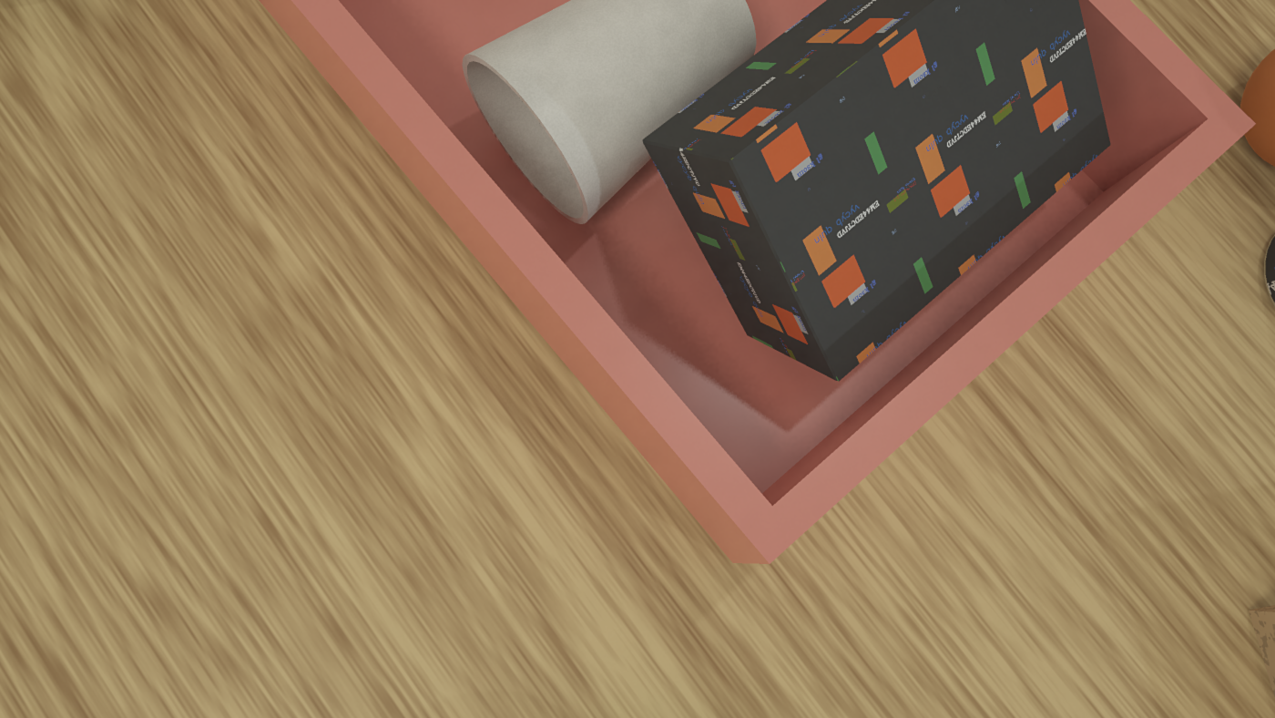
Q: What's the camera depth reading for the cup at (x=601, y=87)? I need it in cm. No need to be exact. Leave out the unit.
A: 33
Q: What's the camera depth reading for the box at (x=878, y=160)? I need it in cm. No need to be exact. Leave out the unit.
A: 32
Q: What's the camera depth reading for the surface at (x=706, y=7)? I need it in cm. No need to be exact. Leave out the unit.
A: 35
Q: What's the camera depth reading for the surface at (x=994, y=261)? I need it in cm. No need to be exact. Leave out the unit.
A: 41
